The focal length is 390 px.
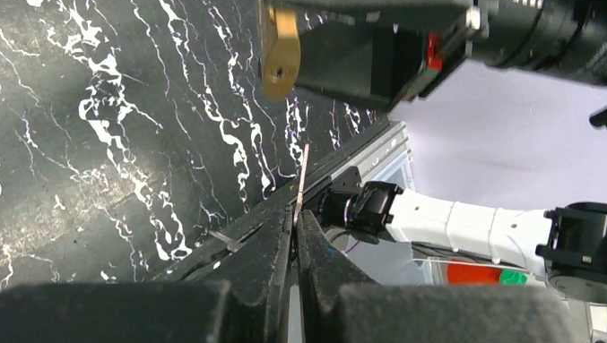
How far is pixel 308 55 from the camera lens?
221 millimetres

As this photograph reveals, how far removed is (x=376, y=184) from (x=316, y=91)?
387mm

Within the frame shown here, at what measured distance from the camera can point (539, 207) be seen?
2.386 ft

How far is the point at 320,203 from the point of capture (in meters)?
0.649

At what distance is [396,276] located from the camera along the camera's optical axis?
0.856m

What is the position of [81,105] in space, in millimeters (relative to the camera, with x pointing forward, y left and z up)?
(388, 226, 67)

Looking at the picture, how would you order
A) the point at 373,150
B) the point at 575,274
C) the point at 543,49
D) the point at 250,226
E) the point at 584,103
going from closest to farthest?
the point at 543,49
the point at 575,274
the point at 250,226
the point at 584,103
the point at 373,150

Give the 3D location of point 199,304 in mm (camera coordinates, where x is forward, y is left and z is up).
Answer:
(33, 9, -11)

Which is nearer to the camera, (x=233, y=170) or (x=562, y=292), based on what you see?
(x=562, y=292)

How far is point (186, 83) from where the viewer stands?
47.1cm

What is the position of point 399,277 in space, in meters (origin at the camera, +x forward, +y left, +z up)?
(0.865, -0.213, -0.236)

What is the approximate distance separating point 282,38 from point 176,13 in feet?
1.166

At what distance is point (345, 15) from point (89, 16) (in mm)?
342

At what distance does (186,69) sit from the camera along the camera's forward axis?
47.0cm

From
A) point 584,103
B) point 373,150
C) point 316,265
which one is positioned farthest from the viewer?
point 373,150

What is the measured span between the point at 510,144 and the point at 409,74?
0.592 metres

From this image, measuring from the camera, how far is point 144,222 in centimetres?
44.4

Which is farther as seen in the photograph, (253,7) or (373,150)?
(373,150)

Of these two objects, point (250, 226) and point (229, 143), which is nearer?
point (229, 143)

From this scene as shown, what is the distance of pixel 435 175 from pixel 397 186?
31.6 centimetres

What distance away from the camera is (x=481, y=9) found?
166 mm

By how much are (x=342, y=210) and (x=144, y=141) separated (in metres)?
0.314

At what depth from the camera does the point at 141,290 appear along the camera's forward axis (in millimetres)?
33
